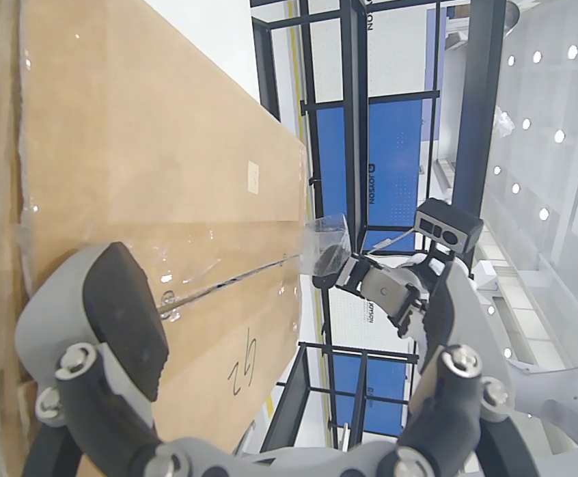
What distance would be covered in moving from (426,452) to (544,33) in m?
6.96

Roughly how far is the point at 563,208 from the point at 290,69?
15.283 ft

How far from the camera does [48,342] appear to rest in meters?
0.08

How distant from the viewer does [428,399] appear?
0.07m

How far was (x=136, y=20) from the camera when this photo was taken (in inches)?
4.80

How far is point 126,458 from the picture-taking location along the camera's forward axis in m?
0.06

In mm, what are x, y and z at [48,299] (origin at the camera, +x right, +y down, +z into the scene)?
(-62, 16, 81)

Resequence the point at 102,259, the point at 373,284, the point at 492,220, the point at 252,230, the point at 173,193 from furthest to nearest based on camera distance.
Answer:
the point at 492,220, the point at 373,284, the point at 252,230, the point at 173,193, the point at 102,259

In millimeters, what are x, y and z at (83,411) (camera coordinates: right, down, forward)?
(-45, 37, 67)

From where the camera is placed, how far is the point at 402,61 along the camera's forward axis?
8.457 ft

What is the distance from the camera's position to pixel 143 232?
0.13 metres

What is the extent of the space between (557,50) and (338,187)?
452.8 centimetres

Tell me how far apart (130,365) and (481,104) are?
38.44 inches

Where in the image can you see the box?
(140,147)

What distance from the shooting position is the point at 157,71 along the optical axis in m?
0.13

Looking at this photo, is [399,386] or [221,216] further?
[399,386]

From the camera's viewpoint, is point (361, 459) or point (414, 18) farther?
point (414, 18)

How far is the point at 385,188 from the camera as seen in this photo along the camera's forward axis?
3.02 m
